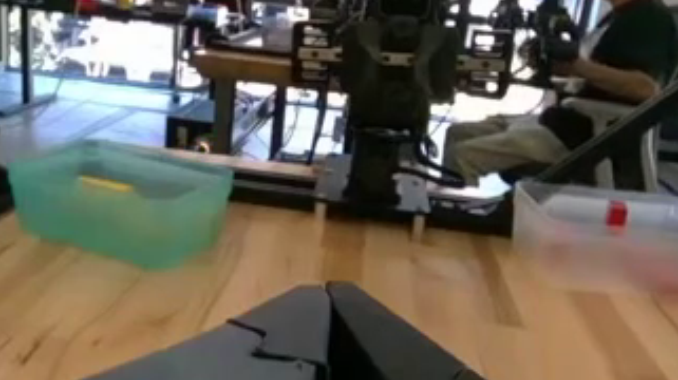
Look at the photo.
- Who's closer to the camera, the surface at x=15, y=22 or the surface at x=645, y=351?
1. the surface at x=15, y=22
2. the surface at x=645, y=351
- 2
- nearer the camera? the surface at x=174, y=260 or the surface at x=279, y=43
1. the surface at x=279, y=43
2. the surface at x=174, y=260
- 2
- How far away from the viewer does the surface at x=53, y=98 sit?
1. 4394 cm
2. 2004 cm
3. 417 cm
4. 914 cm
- 3
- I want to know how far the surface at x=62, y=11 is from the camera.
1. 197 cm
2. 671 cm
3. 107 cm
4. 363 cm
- 4
